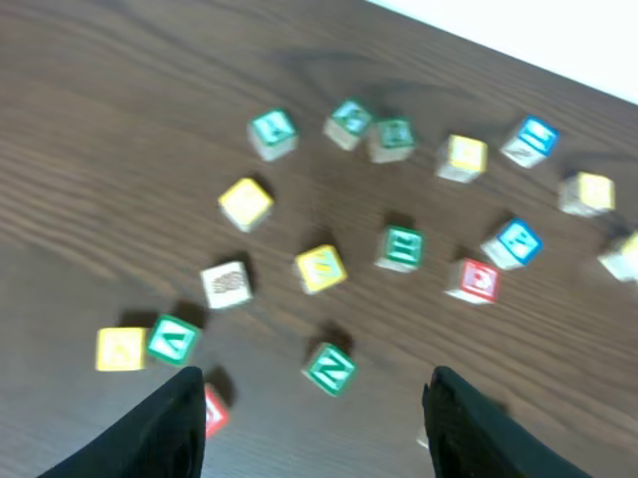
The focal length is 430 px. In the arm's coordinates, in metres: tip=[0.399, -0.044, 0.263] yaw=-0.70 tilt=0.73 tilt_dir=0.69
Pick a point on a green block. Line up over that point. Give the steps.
Green block: pixel (331, 369)
Where the gripper would land: (259, 363)
Gap right in the image ≈ 0.054 m
Gap up in the image ≈ -0.004 m
Image right, in the arm's axes = (cos(yaw), sin(yaw)) = (cos(-0.70), sin(-0.70)) = (0.765, -0.644)
Image up, in the arm's axes = (-sin(yaw), cos(yaw)) = (0.644, 0.765)
Move = gap right × image right + gap up × image up = 0.054 × (0.765, -0.644) + (-0.004) × (0.644, 0.765) = (0.039, -0.038) m
Goal = tip + move = (0.399, -0.044) + (0.039, -0.038) = (0.438, -0.082) m
Distance to move = √(0.039² + (-0.038)²) = 0.054 m
Lined up to begin with (within 0.02 m)? 0.054 ≥ 0.02, so no
